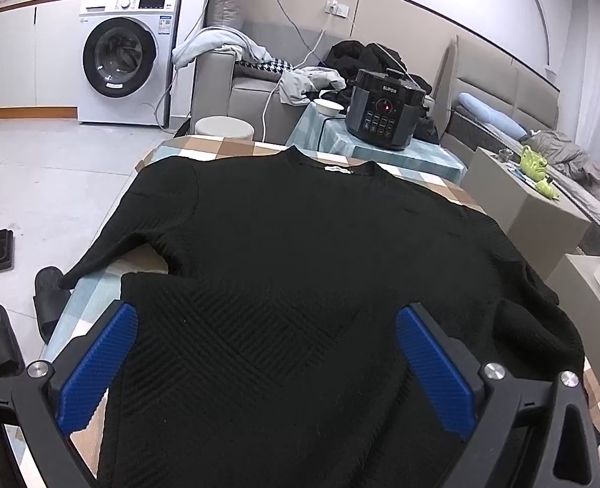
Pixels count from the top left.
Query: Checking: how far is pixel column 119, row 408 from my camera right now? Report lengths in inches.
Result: Approx. 7.7in.
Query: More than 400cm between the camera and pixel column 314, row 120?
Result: No.
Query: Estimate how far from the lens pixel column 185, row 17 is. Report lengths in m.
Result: Approx. 1.574m.
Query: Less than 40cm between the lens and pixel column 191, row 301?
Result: Yes.
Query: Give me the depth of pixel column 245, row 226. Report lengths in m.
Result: Approx. 0.432m.
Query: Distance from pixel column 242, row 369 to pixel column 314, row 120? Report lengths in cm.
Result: Approx. 145.4cm.
